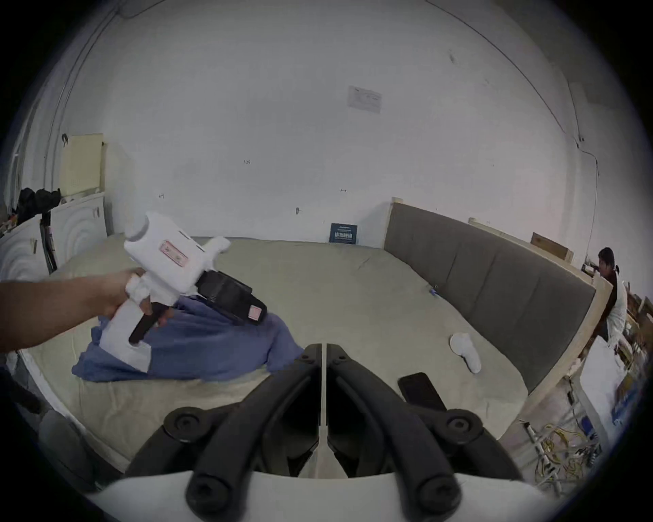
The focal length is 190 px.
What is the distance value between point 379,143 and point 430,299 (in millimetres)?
1011

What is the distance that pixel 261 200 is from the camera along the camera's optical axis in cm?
111.4

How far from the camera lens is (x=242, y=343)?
1.059 ft

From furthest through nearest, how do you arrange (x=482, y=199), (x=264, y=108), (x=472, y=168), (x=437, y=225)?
1. (x=482, y=199)
2. (x=472, y=168)
3. (x=264, y=108)
4. (x=437, y=225)

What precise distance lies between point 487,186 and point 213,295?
81.18 inches

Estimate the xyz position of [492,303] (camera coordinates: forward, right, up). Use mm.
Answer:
(419, 485, -125)

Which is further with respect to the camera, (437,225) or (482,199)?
(482,199)

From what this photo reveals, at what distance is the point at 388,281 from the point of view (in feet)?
2.428

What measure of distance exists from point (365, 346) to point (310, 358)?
39.0 centimetres

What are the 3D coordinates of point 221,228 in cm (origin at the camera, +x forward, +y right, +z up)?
(113.3, -68.5, 21.7)

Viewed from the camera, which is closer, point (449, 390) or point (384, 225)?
point (449, 390)

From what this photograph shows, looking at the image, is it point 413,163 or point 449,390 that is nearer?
point 449,390

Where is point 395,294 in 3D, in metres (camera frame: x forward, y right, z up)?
(0.650, 0.242, -0.117)

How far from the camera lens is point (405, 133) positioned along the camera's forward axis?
1.060 m

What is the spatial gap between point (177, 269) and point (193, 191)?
1149mm

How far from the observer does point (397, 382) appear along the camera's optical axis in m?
0.340

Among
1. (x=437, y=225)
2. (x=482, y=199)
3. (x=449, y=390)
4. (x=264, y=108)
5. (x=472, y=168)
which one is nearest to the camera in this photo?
(x=449, y=390)

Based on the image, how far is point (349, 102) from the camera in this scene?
946mm

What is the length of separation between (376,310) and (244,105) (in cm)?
132.0

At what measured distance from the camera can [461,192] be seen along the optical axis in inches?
50.08

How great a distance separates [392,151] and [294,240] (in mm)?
890

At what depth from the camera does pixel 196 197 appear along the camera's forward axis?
3.378 feet

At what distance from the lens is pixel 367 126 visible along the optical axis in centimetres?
102.3
